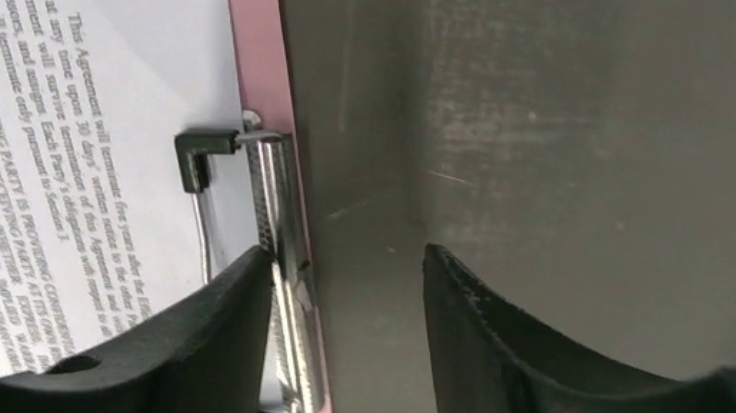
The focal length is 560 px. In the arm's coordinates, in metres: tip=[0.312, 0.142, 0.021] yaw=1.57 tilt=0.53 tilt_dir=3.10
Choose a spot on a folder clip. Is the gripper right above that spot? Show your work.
Folder clip: at (279, 265)
Where the gripper would land: (347, 246)
Error right in the picture ≈ -0.018 m
Error up in the picture ≈ -0.003 m
Picture right, in the arm's axes = (cos(yaw), sin(yaw)) = (cos(1.57), sin(1.57)) = (0.001, 1.000)
Picture up, in the arm's axes = (-sin(yaw), cos(yaw)) = (-1.000, 0.001)
Move = error right × picture right + error up × picture up = -0.018 × (0.001, 1.000) + (-0.003) × (-1.000, 0.001) = (0.003, -0.018) m
Goal = tip + move = (0.312, 0.142) + (0.003, -0.018) = (0.315, 0.124) m
Distance to move = √(0.003² + (-0.018)²) = 0.018 m
Lined up (within 0.02 m)? 0.018 < 0.02, so yes
